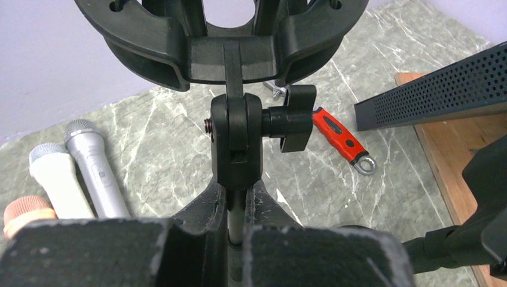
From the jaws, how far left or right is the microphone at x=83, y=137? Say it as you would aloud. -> Left twenty-three centimetres.
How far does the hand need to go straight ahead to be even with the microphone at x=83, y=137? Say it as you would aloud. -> Fifteen centimetres.
